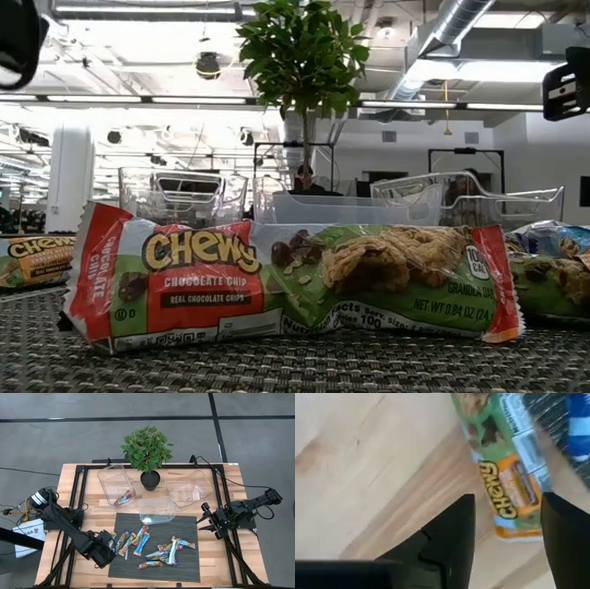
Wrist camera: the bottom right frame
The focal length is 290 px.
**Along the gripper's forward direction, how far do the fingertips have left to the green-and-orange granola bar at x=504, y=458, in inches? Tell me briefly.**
The green-and-orange granola bar at x=504, y=458: 1.5 inches.

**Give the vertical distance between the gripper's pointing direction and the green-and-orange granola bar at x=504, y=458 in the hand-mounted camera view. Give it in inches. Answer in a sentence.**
That's 0.2 inches up, gripper frame.

